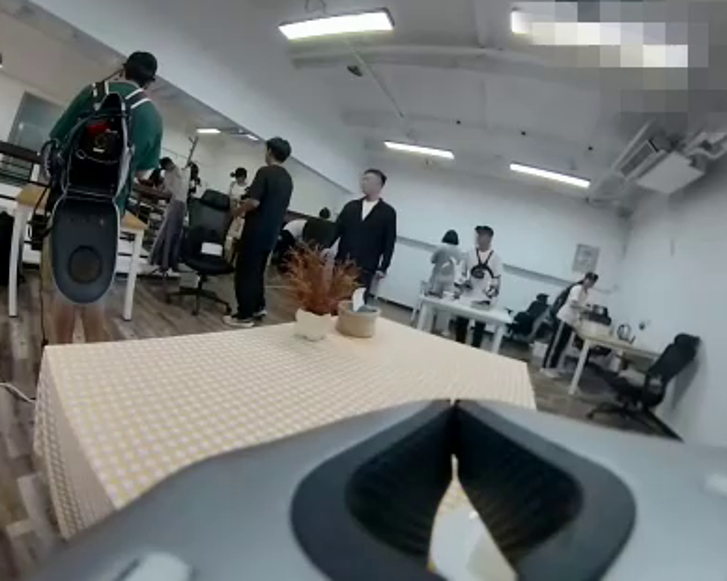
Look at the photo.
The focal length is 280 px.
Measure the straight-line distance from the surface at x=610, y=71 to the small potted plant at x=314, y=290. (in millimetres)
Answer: I'd say 3198 millimetres.
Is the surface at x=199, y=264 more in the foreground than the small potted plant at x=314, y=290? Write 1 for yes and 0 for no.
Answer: 0
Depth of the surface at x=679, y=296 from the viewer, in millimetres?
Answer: About 1878 millimetres from the camera.
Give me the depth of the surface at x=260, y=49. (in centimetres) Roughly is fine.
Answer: I'd estimate 291 centimetres.
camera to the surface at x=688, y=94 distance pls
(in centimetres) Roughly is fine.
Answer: It's about 111 centimetres away.
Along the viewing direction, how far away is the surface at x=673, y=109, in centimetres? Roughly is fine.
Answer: The surface at x=673, y=109 sits about 135 centimetres away.
